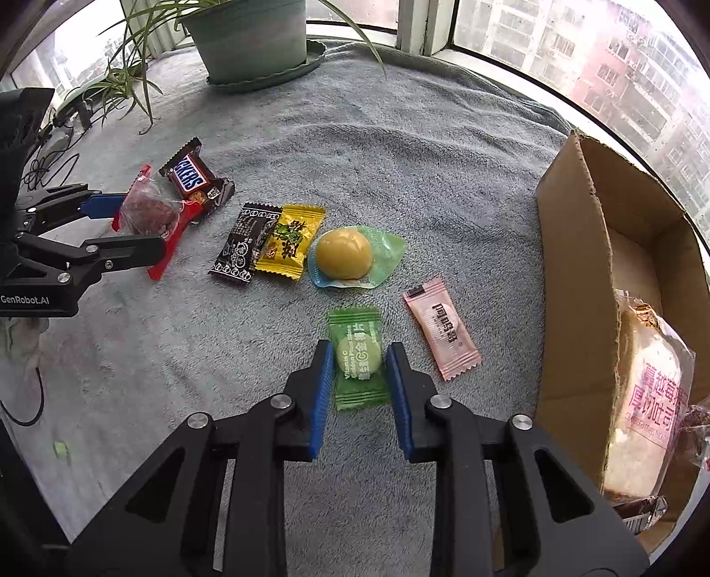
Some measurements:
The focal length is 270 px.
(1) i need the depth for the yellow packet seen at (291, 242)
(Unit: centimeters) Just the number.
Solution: 13.6
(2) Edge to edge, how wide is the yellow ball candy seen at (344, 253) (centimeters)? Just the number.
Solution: 2.8
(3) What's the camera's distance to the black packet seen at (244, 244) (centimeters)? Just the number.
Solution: 13.7
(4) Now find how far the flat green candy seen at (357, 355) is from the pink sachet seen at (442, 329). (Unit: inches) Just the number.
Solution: 1.6
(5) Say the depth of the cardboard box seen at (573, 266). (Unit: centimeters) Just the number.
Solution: 10.1
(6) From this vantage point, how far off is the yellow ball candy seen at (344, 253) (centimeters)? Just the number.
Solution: 12.7
